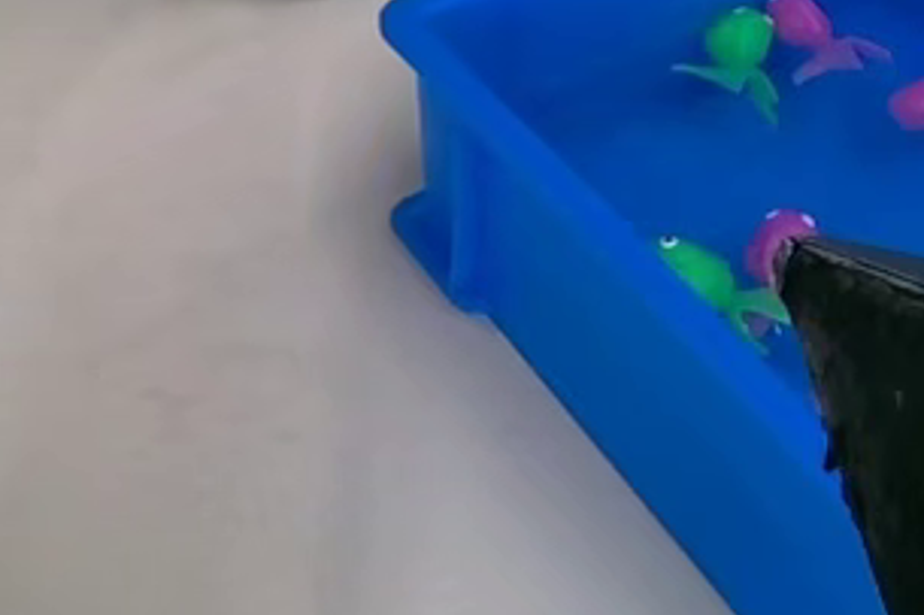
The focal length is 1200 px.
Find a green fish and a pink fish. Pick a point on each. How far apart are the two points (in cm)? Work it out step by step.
Green fish: pixel (740, 37), depth ≈ 33.4 cm
Pink fish: pixel (801, 25), depth ≈ 34.1 cm
Difference across the image ≈ 2.1 cm
Depth difference = 34.1 − 33.4 = 0.7 cm
Straight-line distance = √(difference across the image² + depth difference²) = √(2.1² + 0.7²) = 2.2 cm
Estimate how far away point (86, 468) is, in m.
0.304
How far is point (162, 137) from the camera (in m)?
0.381
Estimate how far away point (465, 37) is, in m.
0.298
